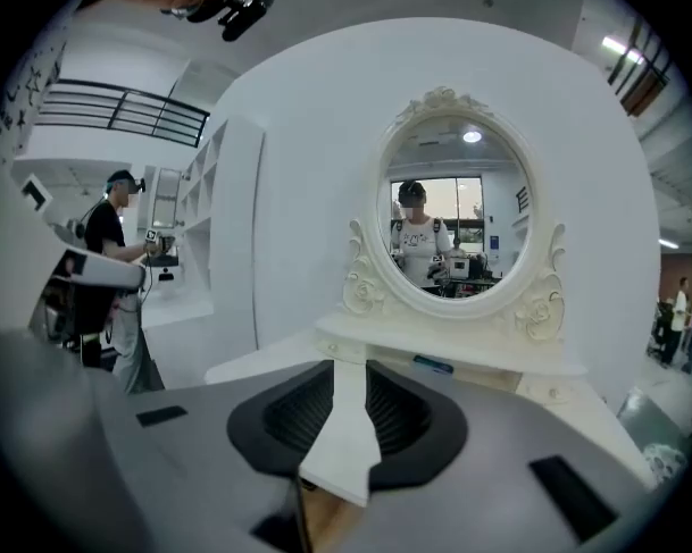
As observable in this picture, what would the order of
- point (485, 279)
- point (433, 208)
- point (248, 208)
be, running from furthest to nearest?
point (248, 208) > point (433, 208) > point (485, 279)

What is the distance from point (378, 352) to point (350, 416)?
21.8 cm

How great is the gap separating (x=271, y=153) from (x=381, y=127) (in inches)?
26.56

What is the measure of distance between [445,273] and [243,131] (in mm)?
1271

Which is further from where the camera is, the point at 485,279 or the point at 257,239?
the point at 257,239

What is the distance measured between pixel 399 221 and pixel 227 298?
3.016 ft

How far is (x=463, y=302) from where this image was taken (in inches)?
15.78

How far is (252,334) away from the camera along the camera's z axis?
974 millimetres

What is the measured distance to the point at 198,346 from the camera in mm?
687

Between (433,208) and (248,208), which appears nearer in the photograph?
(433,208)

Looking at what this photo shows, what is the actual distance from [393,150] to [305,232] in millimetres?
462

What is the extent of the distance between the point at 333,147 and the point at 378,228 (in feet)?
1.399

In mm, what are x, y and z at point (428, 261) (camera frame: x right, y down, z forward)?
(243, -43, 474)

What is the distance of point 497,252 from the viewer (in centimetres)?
37.9

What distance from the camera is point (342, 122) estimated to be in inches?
22.53

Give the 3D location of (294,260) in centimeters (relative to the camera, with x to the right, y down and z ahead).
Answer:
(-23.0, -7.1, 75.4)

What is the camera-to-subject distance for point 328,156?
2.036 feet

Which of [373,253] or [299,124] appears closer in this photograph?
[373,253]

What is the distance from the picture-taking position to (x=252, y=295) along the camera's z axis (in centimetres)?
95.9

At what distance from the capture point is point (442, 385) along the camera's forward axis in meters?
0.329

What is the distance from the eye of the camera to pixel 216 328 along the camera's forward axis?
77.7 centimetres

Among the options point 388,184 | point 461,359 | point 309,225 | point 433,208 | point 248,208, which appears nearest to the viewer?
point 461,359

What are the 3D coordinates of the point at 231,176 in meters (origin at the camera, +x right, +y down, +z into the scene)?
(-0.627, -0.547, 0.756)
